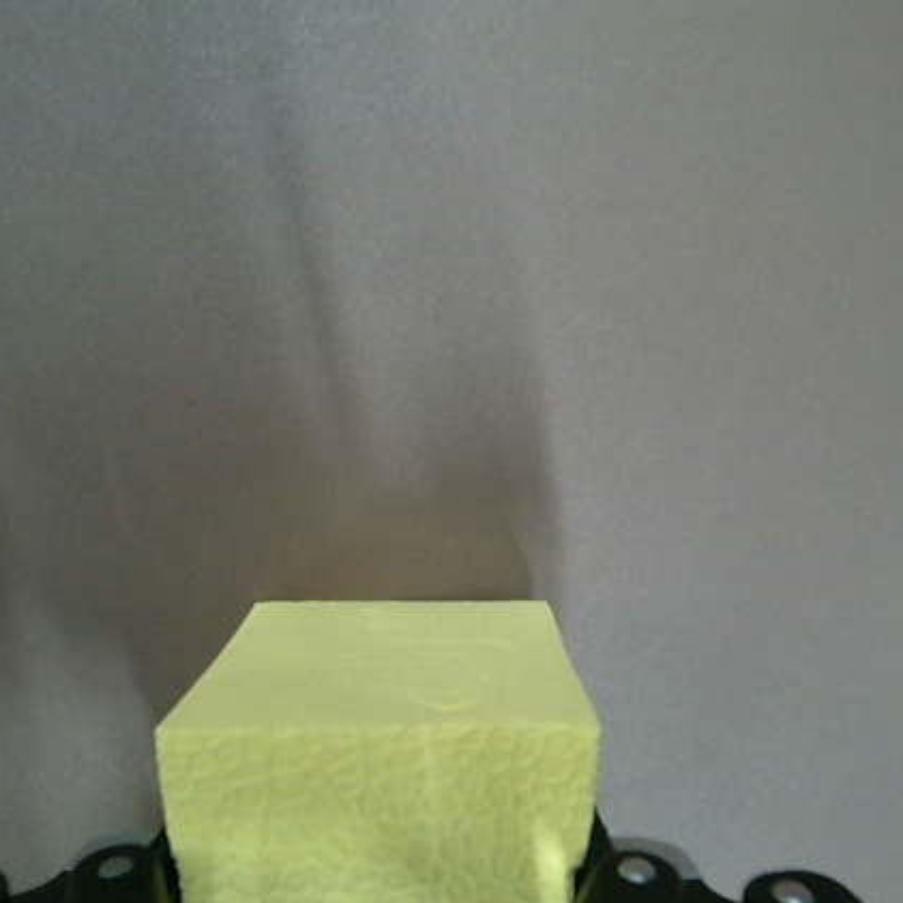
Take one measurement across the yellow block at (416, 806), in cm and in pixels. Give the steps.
Physical span ~ 5.7 cm
Edges: (166, 806), (593, 806)
Span in pixels = 593 - 166 = 427 px
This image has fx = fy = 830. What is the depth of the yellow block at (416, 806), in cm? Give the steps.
Depth = focal length * physical span / span in pixels = 830 * 5.7 / 427 = 11.1 cm
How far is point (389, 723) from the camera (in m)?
0.11
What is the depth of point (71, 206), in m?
0.14
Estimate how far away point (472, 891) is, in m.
0.12
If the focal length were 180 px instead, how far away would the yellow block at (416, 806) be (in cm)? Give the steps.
Depth = focal length * physical span / span in pixels = 180 * 5.7 / 427 = 2.4 cm
